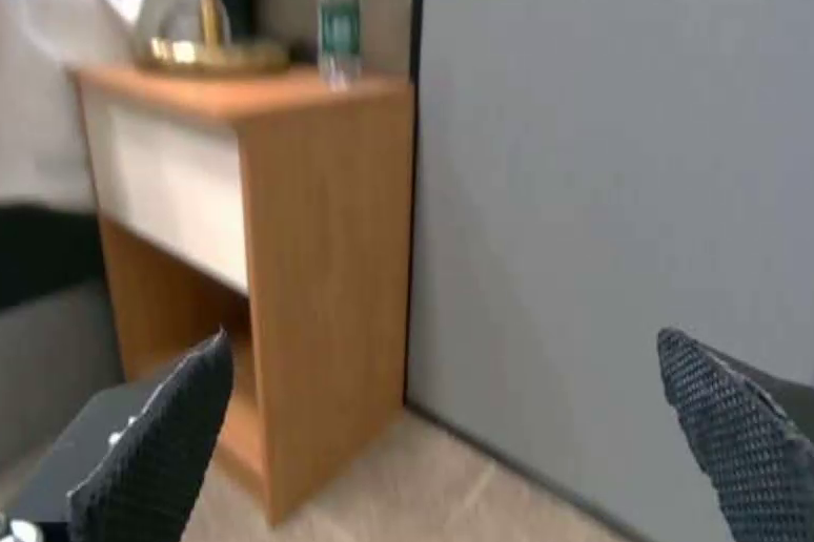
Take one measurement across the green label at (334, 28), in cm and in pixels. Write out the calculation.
True size ≈ 5.0 cm
Edge pixels: (320, 28), (359, 28)
Size in pixels = 359 − 320 = 39 px
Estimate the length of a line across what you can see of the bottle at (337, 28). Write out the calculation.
True size ≈ 5.3 cm
Edge pixels: (319, 28), (360, 28)
Size in pixels = 360 − 319 = 41 px
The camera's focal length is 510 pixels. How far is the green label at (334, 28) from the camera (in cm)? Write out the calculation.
Depth = focal length × true size / size in pixels = 510 × 5.0 / 39 = 65.4 cm
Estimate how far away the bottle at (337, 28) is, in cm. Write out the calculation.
Depth = focal length × true size / size in pixels = 510 × 5.3 / 41 = 65.9 cm
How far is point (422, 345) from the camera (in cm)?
86.2
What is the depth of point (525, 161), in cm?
66.8
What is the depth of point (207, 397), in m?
0.107
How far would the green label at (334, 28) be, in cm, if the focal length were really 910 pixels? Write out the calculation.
Depth = focal length × true size / size in pixels = 910 × 5.0 / 39 = 116.7 cm
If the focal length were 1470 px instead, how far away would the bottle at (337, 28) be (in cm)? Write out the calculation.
Depth = focal length × true size / size in pixels = 1470 × 5.3 / 41 = 190.0 cm
